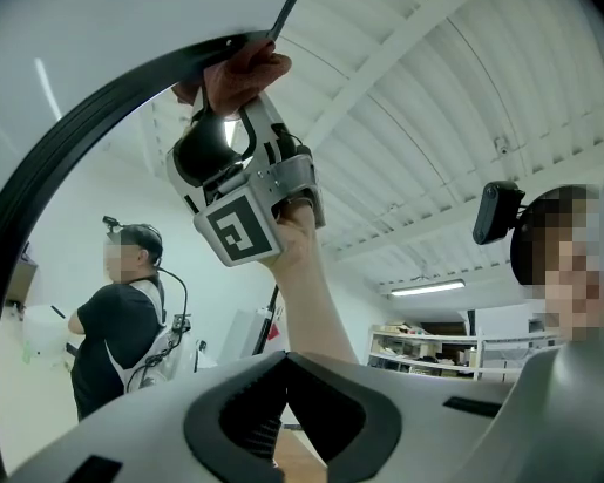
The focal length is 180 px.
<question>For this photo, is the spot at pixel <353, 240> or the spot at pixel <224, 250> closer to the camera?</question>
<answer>spot at pixel <224, 250></answer>
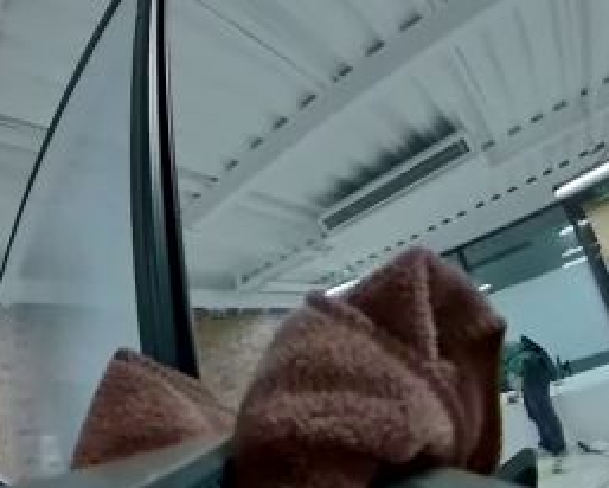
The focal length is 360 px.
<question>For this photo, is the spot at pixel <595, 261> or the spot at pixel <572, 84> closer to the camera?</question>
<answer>spot at pixel <572, 84></answer>
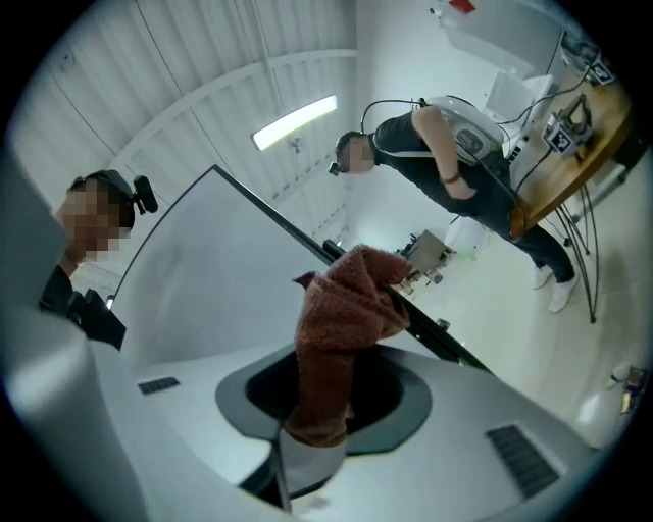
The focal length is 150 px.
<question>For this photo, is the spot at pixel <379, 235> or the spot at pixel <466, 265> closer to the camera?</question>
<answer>spot at pixel <466, 265></answer>
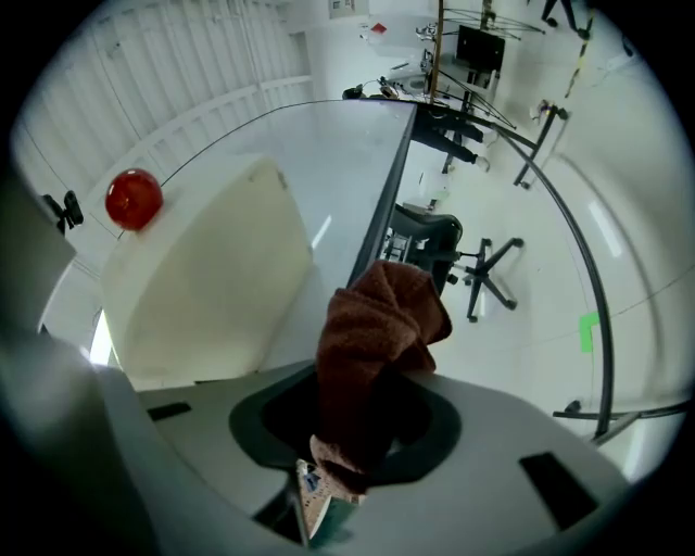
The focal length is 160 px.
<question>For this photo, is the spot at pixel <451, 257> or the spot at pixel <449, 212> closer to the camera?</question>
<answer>spot at pixel <451, 257></answer>
